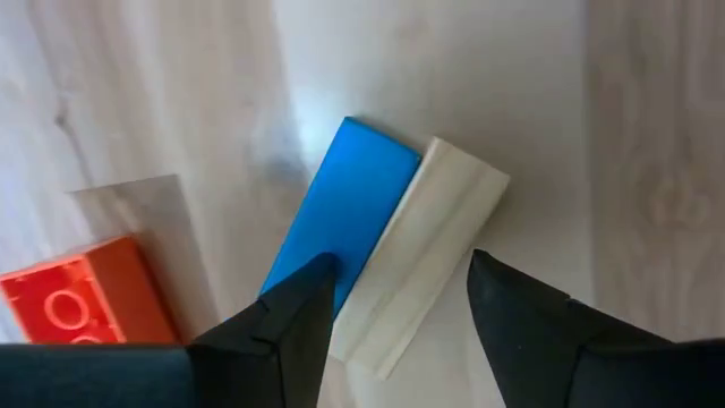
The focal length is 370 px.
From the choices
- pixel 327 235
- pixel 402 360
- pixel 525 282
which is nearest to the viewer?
pixel 525 282

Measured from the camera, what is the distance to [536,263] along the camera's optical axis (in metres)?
0.125

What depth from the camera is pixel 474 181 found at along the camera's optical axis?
0.112 metres

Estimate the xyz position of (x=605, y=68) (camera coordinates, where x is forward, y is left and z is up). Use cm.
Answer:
(11.0, -7.3, 4.2)

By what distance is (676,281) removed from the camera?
0.123 m

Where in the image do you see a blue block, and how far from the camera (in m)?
[344,210], 0.111 m

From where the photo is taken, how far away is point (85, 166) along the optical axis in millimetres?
128

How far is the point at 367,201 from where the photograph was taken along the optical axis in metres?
0.110

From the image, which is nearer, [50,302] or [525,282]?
[525,282]

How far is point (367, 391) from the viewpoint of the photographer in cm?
14.1

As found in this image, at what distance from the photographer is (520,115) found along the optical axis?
0.377ft

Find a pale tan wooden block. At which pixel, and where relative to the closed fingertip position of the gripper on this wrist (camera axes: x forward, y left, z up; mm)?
(425, 255), offset (3, -8, 4)

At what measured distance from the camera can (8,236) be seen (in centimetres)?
13.5

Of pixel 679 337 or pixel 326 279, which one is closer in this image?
pixel 326 279

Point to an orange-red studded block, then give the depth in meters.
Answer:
(78, 300), 0.113 meters

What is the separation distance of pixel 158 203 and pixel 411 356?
10.7 cm

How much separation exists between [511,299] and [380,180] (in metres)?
0.050

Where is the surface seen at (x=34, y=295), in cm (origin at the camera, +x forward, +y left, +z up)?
(11.4, 10.4, -2.7)

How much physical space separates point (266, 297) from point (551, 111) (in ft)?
0.328

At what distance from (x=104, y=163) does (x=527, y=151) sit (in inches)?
5.65
